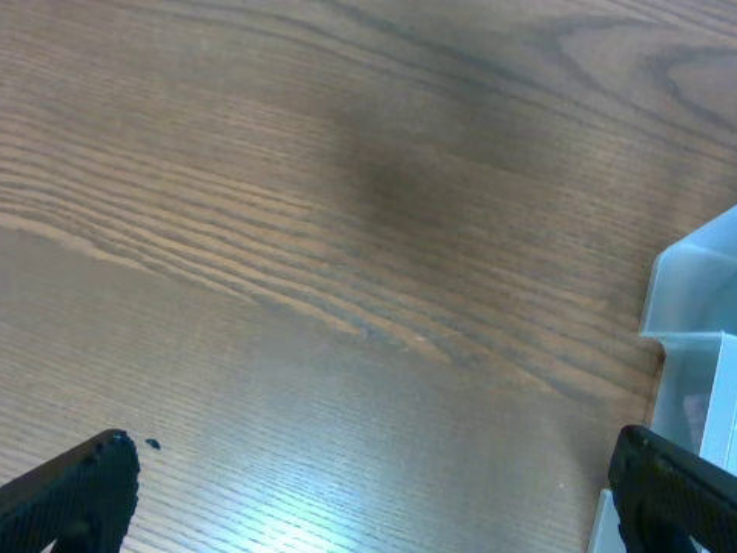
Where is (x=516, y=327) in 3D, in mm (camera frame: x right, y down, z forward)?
(101, 35, 343)

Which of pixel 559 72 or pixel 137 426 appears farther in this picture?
pixel 559 72

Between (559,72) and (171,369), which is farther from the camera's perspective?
(559,72)

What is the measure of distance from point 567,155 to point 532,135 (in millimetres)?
29

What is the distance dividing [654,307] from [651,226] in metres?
0.06

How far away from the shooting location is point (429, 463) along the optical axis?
328mm

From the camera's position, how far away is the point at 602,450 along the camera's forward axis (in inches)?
3.43

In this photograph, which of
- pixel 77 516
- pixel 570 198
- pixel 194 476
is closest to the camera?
pixel 77 516

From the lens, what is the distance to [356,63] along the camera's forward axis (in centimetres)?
38.0

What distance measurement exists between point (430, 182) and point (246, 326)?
0.17 m

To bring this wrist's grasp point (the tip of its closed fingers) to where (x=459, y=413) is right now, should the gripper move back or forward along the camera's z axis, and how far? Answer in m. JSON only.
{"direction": "forward", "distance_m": 0.238}

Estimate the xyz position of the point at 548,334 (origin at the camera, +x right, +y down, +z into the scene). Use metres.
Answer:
(0.123, 0.039, 0.342)

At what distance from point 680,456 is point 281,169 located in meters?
0.33

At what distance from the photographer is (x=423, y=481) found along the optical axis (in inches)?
12.83

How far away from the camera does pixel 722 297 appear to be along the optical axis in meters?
0.33

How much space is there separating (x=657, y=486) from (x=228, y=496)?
310 millimetres

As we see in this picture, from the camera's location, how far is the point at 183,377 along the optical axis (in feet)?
1.11

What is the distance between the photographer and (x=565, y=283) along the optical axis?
0.35 m

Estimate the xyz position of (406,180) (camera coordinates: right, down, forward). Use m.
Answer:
(0.027, -0.070, 0.363)

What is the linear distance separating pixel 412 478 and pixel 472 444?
0.148 feet

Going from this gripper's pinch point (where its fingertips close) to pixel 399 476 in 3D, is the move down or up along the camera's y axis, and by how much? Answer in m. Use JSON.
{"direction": "down", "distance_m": 0.097}

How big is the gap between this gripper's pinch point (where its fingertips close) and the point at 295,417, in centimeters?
25.1

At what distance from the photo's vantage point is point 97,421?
1.099 feet

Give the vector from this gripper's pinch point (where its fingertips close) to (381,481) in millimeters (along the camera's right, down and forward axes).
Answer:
(11, 100, 231)

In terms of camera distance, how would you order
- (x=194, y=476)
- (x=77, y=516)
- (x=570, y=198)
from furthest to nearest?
(x=570, y=198) > (x=194, y=476) > (x=77, y=516)

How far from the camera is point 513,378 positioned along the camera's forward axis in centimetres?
33.7

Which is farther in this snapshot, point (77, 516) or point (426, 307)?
point (426, 307)
